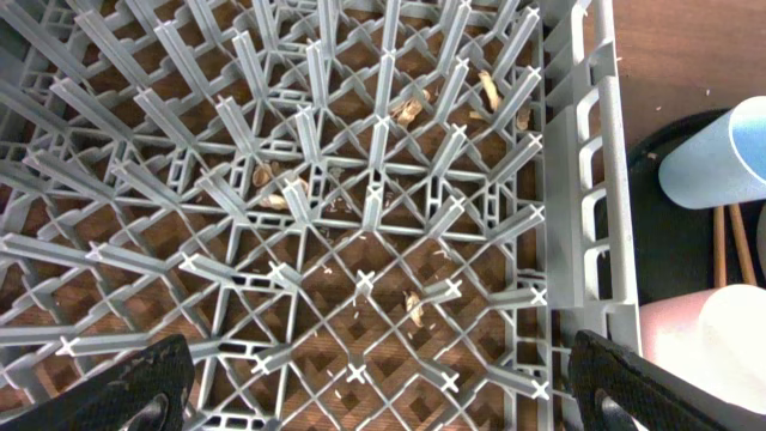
The small light blue cup is located 0.342 meters from the end effector's fingertips.
